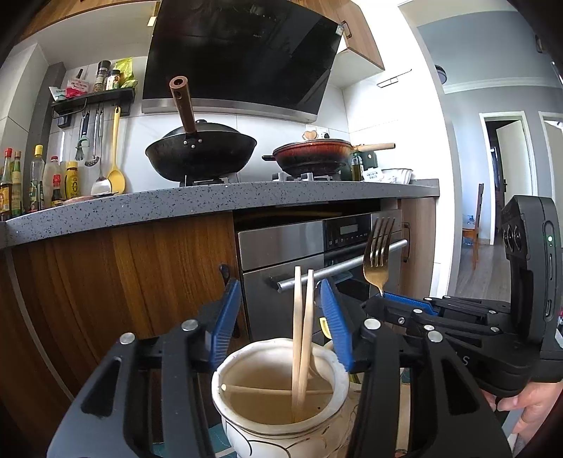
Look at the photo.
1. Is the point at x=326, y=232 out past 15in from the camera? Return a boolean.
true
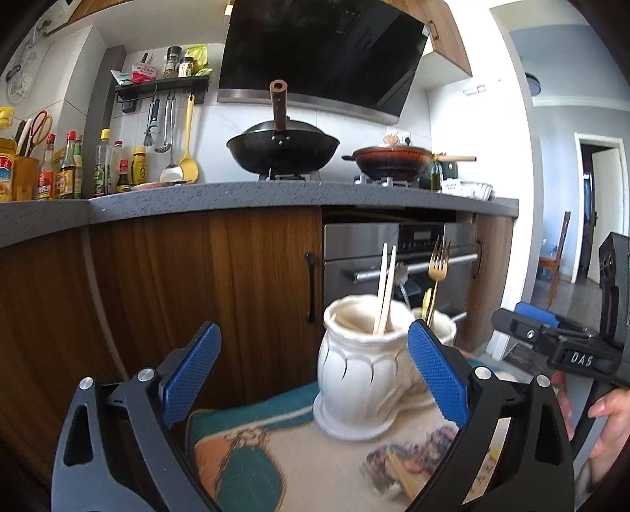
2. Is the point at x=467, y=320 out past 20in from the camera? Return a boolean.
true
